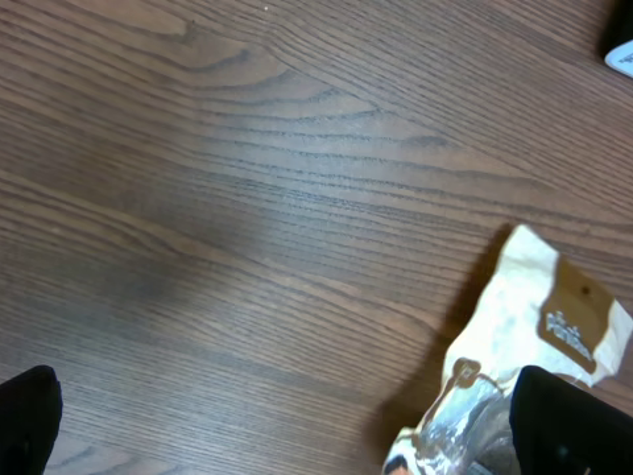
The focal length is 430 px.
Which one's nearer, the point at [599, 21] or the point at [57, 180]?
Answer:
The point at [57, 180] is closer.
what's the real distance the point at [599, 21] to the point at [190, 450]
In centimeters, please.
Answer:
Close to 41.9 cm.
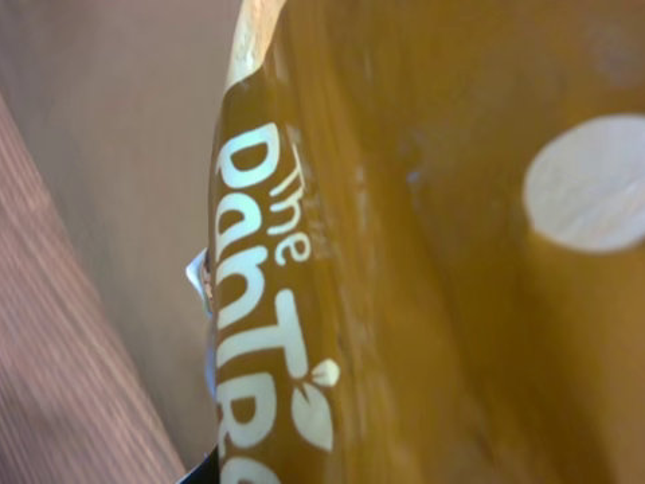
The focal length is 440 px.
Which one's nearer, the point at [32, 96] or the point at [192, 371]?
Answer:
The point at [192, 371] is closer.
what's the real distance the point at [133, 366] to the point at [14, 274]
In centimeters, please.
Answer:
Close to 10.1 cm.
